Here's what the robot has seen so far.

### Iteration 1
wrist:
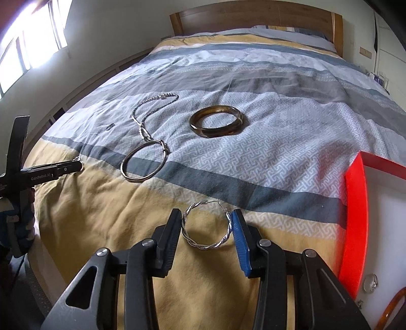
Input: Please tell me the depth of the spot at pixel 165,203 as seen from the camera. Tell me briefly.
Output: Close to 5.5 inches.

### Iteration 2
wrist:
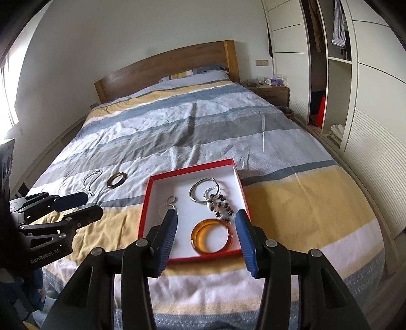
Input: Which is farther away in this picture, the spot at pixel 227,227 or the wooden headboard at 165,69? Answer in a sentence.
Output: The wooden headboard at 165,69 is more distant.
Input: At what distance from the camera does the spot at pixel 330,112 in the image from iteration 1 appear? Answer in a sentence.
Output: That's 6.6 inches.
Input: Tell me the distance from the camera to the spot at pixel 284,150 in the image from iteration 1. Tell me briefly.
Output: 5.8 inches or so.
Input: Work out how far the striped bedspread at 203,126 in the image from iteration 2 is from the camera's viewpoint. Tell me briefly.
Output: Maybe 22.9 inches.
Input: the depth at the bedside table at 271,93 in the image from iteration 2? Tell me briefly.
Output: 56.0 inches from the camera.
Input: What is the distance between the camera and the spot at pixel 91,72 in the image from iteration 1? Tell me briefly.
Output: Maybe 40.0 inches.
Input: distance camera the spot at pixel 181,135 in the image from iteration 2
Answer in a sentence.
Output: It's about 21.6 inches away.
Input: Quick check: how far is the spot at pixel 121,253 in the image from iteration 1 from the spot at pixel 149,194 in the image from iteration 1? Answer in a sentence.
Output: The distance is about 3.3 inches.
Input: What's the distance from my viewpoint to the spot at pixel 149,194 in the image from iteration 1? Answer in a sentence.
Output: The camera is 5.9 inches from the spot at pixel 149,194 in the image from iteration 1.
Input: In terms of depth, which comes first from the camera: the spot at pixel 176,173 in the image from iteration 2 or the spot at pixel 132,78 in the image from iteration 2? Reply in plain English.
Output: The spot at pixel 176,173 in the image from iteration 2, I think.
